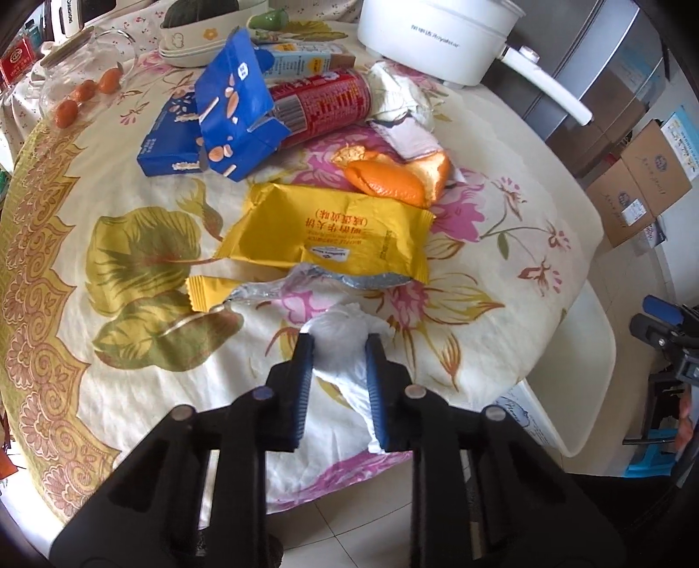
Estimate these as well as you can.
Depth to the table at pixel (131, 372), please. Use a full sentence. The distance between the lens and the table at pixel (131, 372) is 119 mm.
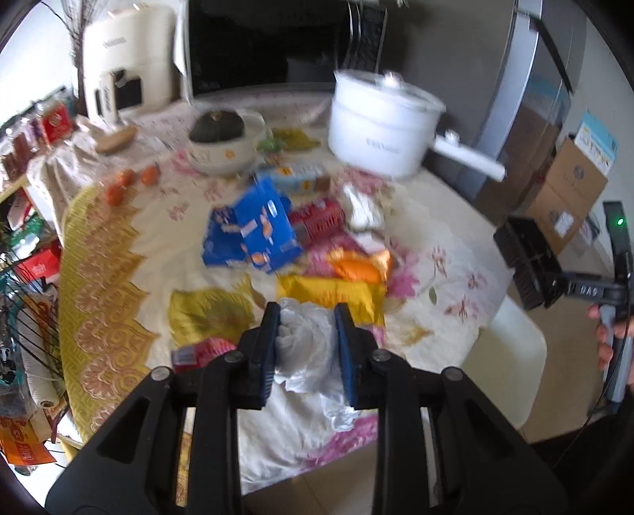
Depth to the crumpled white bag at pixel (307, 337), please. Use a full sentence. The distance between the lens and the crumpled white bag at pixel (307, 337) is 109 mm.
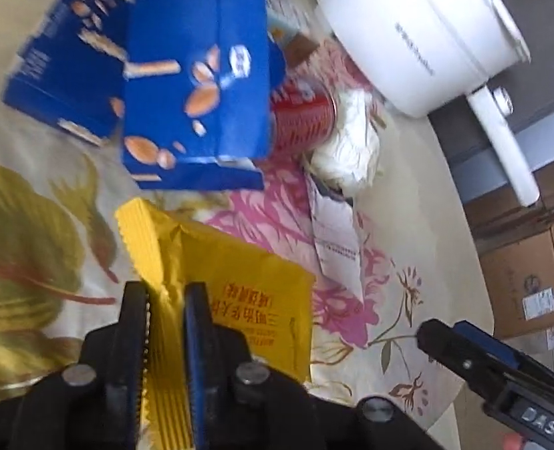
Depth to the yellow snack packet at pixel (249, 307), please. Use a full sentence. The distance between the lens and the yellow snack packet at pixel (249, 307) is 151 mm.
